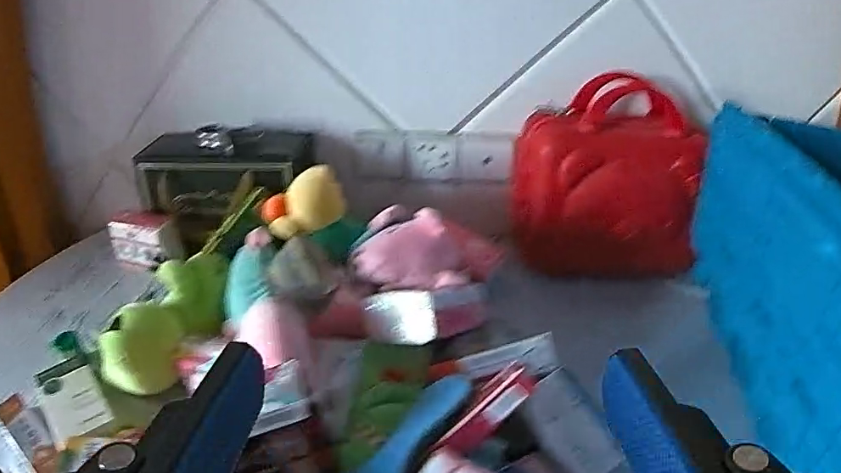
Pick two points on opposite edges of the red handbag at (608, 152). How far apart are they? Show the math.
Real span ≈ 29.8 cm
Edges: (606, 277), (610, 71)
Apparent span = √((610 − 606)² + (277 − 71)²) = 206 px
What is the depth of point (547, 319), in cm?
67.5
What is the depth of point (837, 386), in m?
0.294
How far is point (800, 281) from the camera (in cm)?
37.2
